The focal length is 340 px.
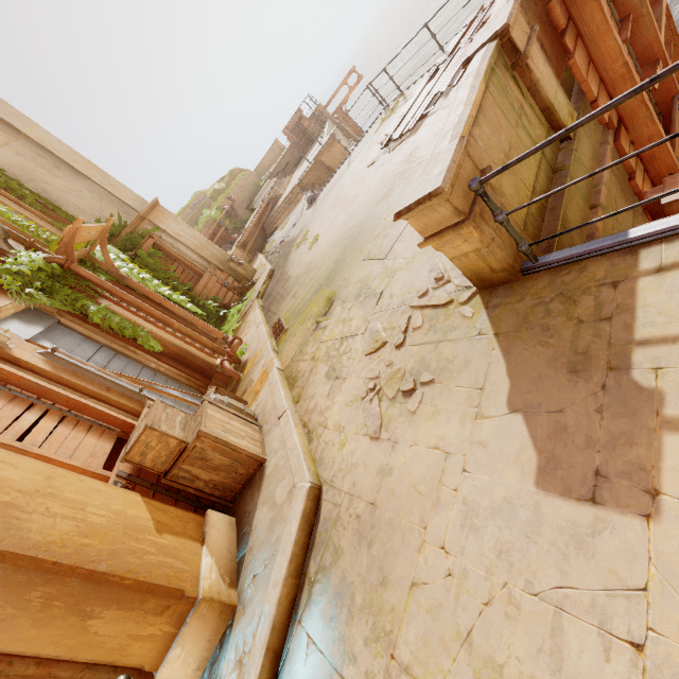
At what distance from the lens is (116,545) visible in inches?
124

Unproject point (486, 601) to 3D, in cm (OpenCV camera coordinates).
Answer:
(83, 148, 193)

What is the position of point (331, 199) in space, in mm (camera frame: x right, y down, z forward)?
(-267, -4687, 11406)

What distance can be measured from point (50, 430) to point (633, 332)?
237 inches

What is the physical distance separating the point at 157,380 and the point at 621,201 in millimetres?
8536

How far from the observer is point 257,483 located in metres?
4.40

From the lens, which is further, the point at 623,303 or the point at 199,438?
the point at 199,438

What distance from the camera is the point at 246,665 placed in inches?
110

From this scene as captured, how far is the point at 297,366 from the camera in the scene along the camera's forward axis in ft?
19.3

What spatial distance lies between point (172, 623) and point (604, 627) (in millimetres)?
3423

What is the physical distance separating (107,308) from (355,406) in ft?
20.5

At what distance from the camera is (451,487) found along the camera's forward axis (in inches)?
97.0

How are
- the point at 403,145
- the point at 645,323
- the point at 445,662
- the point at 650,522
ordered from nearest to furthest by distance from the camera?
the point at 650,522
the point at 445,662
the point at 645,323
the point at 403,145

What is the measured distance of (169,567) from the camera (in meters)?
3.29

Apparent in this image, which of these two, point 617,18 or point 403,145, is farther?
point 403,145

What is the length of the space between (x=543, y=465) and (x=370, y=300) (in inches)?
133

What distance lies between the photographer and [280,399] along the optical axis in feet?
17.0

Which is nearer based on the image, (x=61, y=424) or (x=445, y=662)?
(x=445, y=662)

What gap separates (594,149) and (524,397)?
4.09 metres

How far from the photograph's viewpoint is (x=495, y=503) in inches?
85.4

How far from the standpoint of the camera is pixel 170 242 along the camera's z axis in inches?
504

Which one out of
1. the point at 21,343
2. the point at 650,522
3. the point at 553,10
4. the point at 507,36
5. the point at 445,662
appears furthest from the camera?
the point at 21,343

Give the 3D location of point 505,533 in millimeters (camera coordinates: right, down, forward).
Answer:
(996, 1162, 2037)
